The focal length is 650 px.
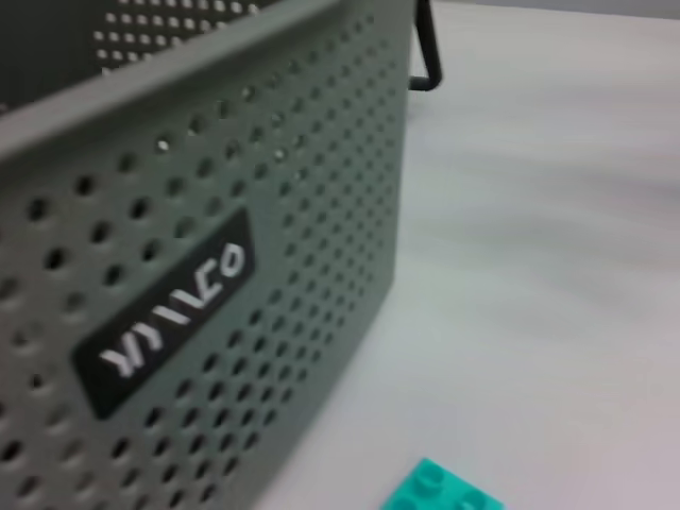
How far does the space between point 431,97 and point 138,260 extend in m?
0.439

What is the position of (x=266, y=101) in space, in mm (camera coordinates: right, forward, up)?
(-17, 161, 39)

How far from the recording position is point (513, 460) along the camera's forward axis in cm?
23.7

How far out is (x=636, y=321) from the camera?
296 mm

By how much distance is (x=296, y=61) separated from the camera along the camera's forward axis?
169mm

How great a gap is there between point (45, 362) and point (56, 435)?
0.017m

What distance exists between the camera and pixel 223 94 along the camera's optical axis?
145mm

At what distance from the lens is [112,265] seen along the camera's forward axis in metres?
0.128

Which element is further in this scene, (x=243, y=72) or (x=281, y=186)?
(x=281, y=186)

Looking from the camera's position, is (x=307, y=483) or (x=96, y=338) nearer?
(x=96, y=338)

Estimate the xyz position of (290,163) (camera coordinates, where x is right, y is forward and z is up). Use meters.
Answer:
(-0.012, 0.179, 0.027)

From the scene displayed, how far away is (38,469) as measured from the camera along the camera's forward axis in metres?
0.125

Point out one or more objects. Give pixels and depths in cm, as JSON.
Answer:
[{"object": "teal block", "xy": [441, 492], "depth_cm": 21.5}]

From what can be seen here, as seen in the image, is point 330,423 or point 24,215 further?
point 330,423

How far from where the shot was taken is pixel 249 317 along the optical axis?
0.179 m

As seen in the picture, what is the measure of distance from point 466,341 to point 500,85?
32.7cm

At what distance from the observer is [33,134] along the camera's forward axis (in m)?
0.098

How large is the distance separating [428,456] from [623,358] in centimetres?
10.0
